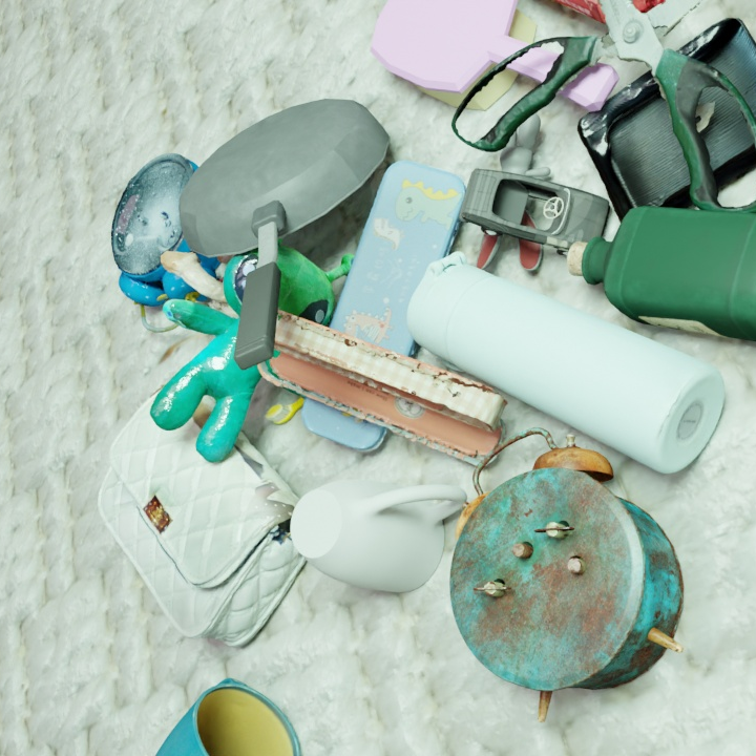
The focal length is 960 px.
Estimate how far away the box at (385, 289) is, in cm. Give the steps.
Edge pixels: (431, 166), (336, 441)
True size across the view ≈ 20.7 cm
Size in pixels = √((431 − 336)² + (441 − 166)²) = 291 px
Depth = focal length × true size ÷ size in pixels = 960 × 20.7 ÷ 291 = 68.3 cm
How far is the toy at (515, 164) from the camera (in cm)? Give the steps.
Edge pixels: (535, 115), (482, 269)
True size across the view ≈ 11.0 cm
Size in pixels = √((535 − 482)² + (269 − 115)²) = 163 px
Depth = focal length × true size ÷ size in pixels = 960 × 11.0 ÷ 163 = 64.8 cm
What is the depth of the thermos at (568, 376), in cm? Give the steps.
Edge pixels: (418, 284), (714, 432)
True size across the view ≈ 20.2 cm
Size in pixels = √((714 − 418)² + (432 − 284)²) = 331 px
Depth = focal length × true size ÷ size in pixels = 960 × 20.2 ÷ 331 = 58.6 cm
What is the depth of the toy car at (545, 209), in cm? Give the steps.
Edge pixels: (465, 191), (605, 229)
True size across the view ≈ 9.3 cm
Size in pixels = √((605 − 465)² + (229 − 191)²) = 145 px
Depth = focal length × true size ÷ size in pixels = 960 × 9.3 ÷ 145 = 61.6 cm
